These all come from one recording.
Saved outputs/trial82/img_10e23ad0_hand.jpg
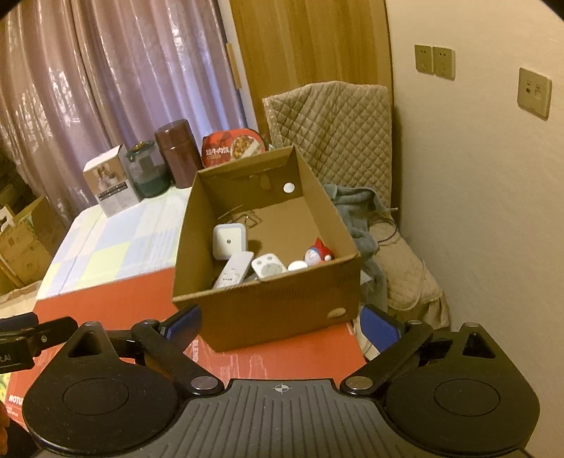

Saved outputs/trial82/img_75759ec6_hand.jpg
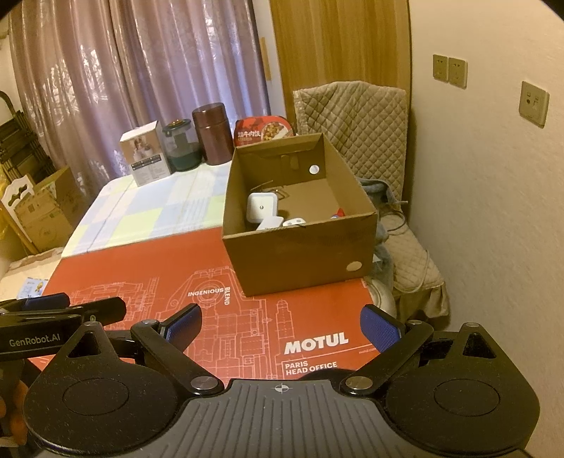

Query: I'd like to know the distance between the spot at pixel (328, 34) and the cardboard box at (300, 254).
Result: 76.9 centimeters or so.
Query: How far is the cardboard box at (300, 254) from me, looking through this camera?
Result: Looks like 36.9 centimeters.
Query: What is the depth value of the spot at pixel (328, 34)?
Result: Its depth is about 65.7 centimeters.
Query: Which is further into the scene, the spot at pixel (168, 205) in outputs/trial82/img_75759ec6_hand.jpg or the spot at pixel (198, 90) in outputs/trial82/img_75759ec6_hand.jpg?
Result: My answer is the spot at pixel (198, 90) in outputs/trial82/img_75759ec6_hand.jpg.
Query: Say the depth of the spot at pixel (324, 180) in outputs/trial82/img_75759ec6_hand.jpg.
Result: The depth is 65.0 centimeters.
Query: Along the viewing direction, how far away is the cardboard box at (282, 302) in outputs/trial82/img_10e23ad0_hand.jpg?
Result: Roughly 29.3 centimeters.
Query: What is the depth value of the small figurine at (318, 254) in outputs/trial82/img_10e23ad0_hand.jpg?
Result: It's about 39.3 centimeters away.
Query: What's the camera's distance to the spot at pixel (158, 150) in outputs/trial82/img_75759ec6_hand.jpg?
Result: Estimated at 75.9 centimeters.
